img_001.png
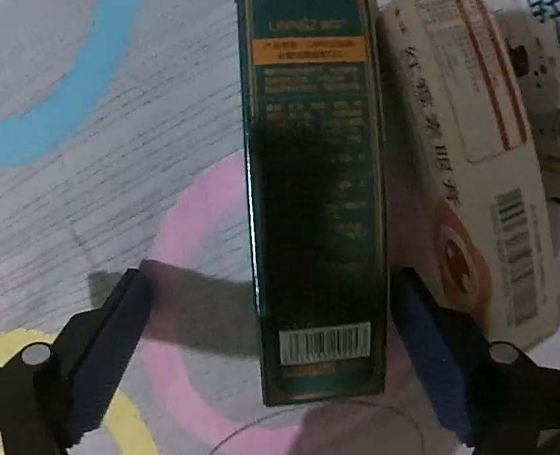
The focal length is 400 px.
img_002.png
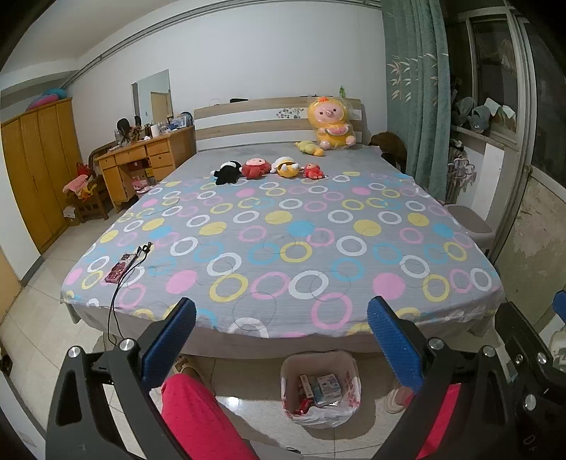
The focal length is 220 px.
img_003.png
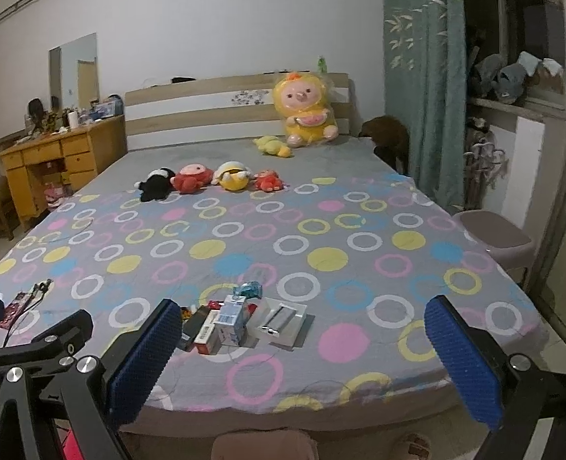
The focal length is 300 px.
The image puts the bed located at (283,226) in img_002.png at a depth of 82.1 cm.
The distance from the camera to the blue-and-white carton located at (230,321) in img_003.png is 53.4 cm.
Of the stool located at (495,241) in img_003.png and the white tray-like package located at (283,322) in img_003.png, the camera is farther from the stool.
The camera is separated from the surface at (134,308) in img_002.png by 50.7 cm.
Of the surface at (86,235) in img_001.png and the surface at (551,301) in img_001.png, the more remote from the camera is the surface at (86,235) in img_001.png.
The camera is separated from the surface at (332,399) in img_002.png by 60.1 cm.
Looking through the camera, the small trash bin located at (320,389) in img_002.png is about 62.7 cm away.
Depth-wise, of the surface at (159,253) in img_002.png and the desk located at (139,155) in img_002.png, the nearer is the surface at (159,253) in img_002.png.
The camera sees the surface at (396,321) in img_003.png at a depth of 58.3 cm.
